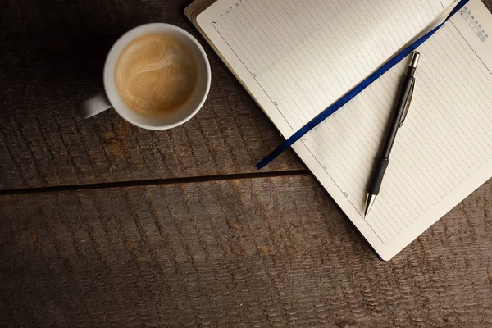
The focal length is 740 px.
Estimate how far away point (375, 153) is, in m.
0.609
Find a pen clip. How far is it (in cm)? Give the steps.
Location: (407, 102)
Edge pixels: (400, 127), (414, 79)
Size in pixels = √((414 - 400)² + (127 - 79)²) = 50 px
Physical size ≈ 4.1 cm
Distance = focal length × physical size / size in pixels = 740 × 4.1 / 50 = 60.7 cm
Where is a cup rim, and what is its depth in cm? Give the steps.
Location: (114, 54)
Edge pixels: (107, 56), (207, 95)
Size in pixels = √((207 - 107)² + (95 - 56)²) = 107 px
Physical size ≈ 8.0 cm
Distance = focal length × physical size / size in pixels = 740 × 8.0 / 107 = 55.3 cm
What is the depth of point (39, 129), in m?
0.600
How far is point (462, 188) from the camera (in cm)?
61.7
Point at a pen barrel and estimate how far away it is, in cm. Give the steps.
Location: (396, 117)
Edge pixels: (383, 157), (411, 75)
Size in pixels = √((411 - 383)² + (157 - 75)²) = 87 px
Physical size ≈ 7.1 cm
Distance = focal length × physical size / size in pixels = 740 × 7.1 / 87 = 60.4 cm
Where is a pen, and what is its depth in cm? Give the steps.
Location: (392, 134)
Edge pixels: (364, 216), (418, 53)
Size in pixels = √((418 - 364)² + (216 - 53)²) = 172 px
Physical size ≈ 14.0 cm
Distance = focal length × physical size / size in pixels = 740 × 14.0 / 172 = 60.2 cm
